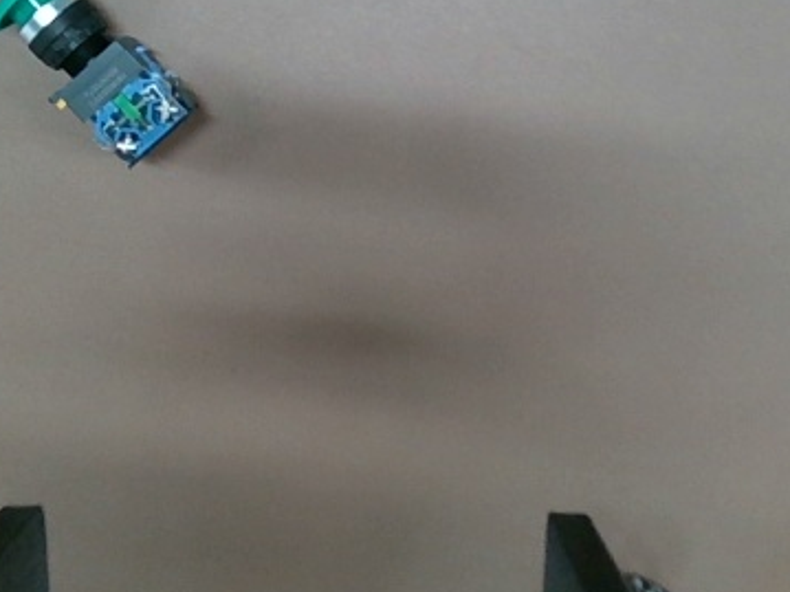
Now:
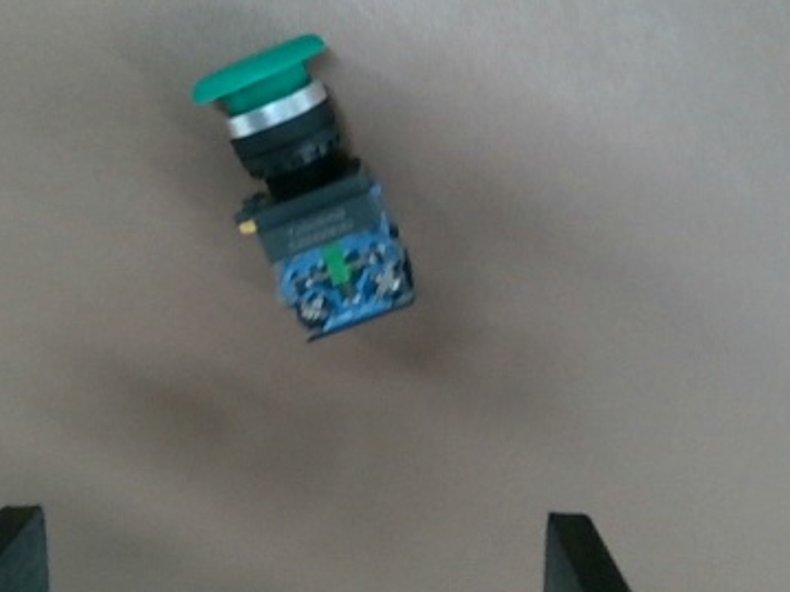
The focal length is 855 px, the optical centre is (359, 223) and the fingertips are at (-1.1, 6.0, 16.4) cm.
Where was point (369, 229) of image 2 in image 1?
[139, 75]
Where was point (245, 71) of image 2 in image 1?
out of view
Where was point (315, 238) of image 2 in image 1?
[105, 93]
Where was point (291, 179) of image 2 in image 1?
[74, 59]
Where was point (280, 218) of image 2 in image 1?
[77, 88]
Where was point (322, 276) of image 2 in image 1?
[122, 119]
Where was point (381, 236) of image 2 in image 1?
[152, 78]
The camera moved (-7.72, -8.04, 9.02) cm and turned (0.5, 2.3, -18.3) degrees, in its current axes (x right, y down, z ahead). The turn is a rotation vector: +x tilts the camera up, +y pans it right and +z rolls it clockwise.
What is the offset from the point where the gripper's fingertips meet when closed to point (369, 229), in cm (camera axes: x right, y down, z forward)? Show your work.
Same point in image 1: (139, 75)
Lens distortion: small
Without the rotation = (139, 75) rotated by (-0.5, -2.3, 18.3) degrees = (160, 14)
Shift in y = 14 - 229 = -215 px
Pixels from centre = 14 - 223 = -209 px
Depth = (focal length · move down - pixels from centre · move ahead) / shift = (855 · (-8.04) - (-209) · 9.02) / (-215) = (-6874.2 - (-1885.18)) / (-215) = -4989.02 / (-215) = 23.2 cm
Right of the camera = (x - centre x) · depth / focal length = (369 - 359) · 23.2 / 855 = 0.3 cm
Down from the camera = (y - centre y) · depth / focal length = (229 - 223) · 23.2 / 855 = 0.2 cm
From the fingertips = (right, down, depth) - fingertips = (0.3, 0.2, 23.2) - (-1.1, 6.0, 16.4) = (1.4, -5.8, 6.8) cm
If I closed now, would that point be between the fingertips? no
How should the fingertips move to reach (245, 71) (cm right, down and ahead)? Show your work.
Same point in image 1: out of view, so can't triangulate
Depth by eye ≈ 21.5 cm
Right of the camera = (x - centre x) · depth / focal length = (245 - 359) · 21.5 / 855 = -2.9 cm
Down from the camera = (y - centre y) · depth / focal length = (71 - 223) · 21.5 / 855 = -3.8 cm
From the fingertips = (right, down, depth) - fingertips = (-2.9, -3.8, 21.5) - (-1.1, 6.0, 16.4) = (-1.8, -9.8, 5.1) cm
If I closed now, would that point be between the fingertips? no
